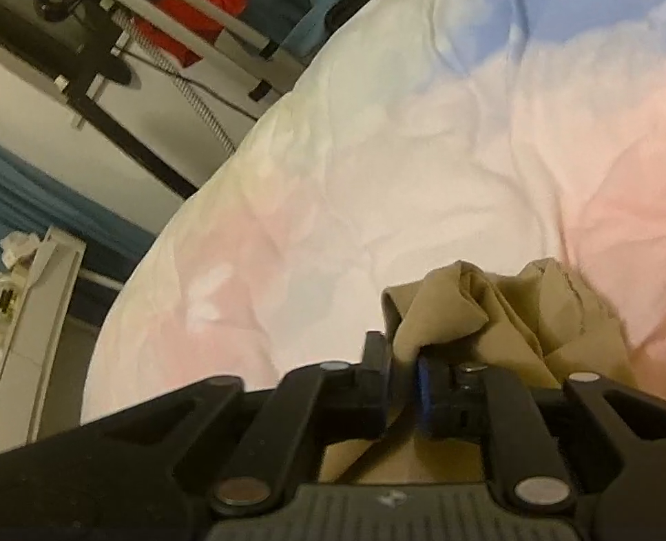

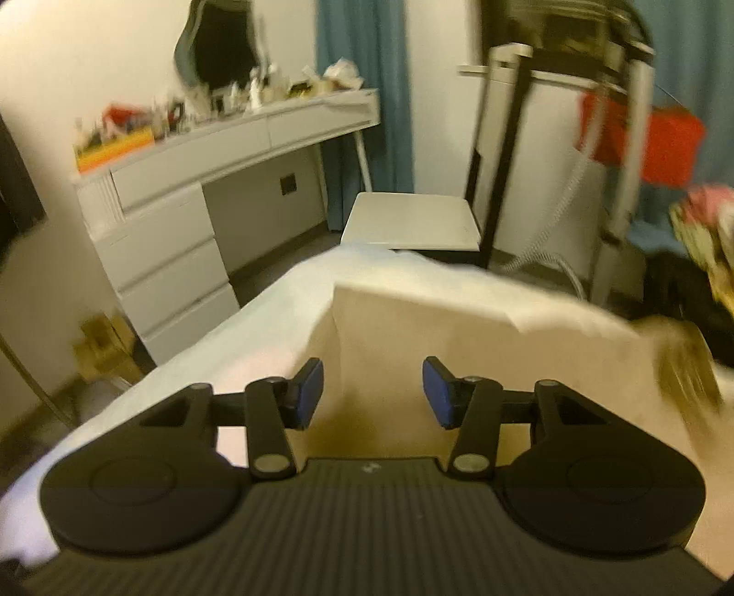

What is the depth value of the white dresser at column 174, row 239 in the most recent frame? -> It's about 80.7 centimeters away.
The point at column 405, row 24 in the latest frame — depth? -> Estimated at 112.5 centimeters.
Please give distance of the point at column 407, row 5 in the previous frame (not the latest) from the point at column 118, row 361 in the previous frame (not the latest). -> It's about 46.7 centimeters.
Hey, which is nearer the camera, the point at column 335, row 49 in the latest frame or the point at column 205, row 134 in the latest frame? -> Going with the point at column 205, row 134 in the latest frame.
